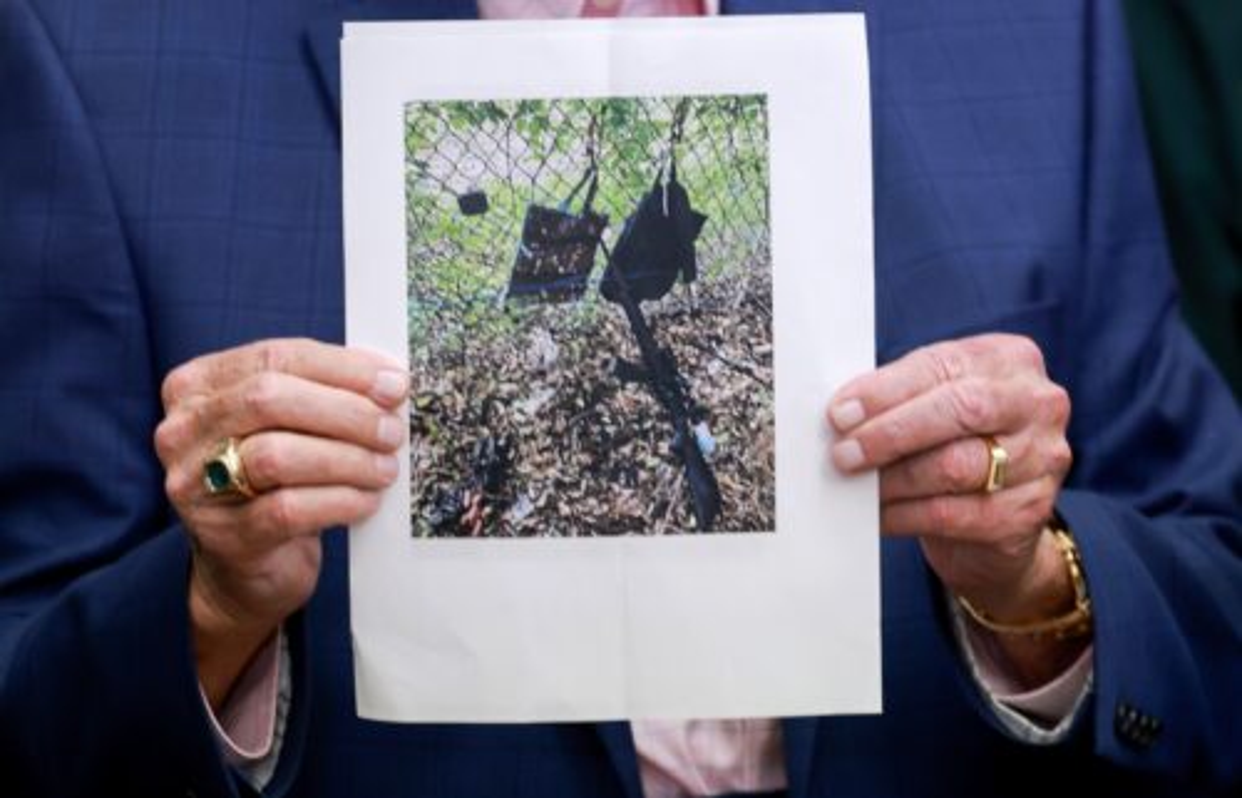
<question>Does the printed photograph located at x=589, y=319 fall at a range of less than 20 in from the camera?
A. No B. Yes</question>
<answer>A</answer>
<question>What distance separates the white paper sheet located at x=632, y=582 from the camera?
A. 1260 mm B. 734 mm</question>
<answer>A</answer>
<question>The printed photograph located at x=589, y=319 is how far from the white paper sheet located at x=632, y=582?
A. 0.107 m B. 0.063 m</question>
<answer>A</answer>
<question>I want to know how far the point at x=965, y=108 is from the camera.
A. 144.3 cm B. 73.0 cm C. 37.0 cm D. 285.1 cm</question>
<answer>A</answer>
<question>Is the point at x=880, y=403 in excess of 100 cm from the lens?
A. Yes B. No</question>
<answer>A</answer>
